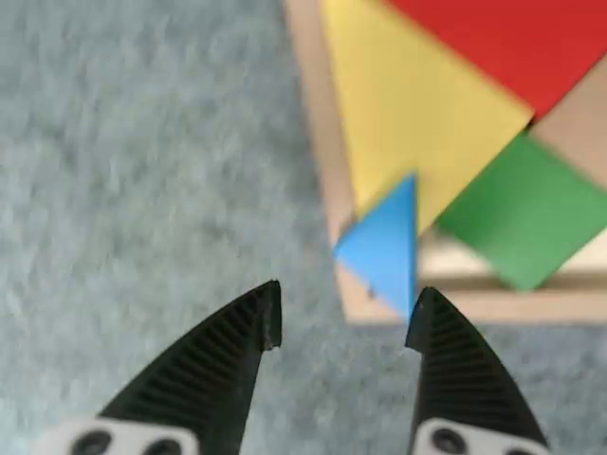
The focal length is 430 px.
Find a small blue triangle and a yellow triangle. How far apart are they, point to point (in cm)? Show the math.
Small blue triangle: pixel (385, 246), depth ~ 13.5 cm
Yellow triangle: pixel (417, 105), depth ~ 12.1 cm
Difference in the image plane ~ 4.1 cm
Depth difference = 13.5 - 12.1 = 1.4 cm
Distance = sqrt(difference in the image plane**2 + depth difference**2) = sqrt(4.1**2 + 1.4**2) = 4.3 cm
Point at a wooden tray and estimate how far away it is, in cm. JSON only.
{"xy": [313, 113], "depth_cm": 13.2}
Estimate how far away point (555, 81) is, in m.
0.108
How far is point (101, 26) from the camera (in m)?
0.149
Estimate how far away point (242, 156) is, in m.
0.152
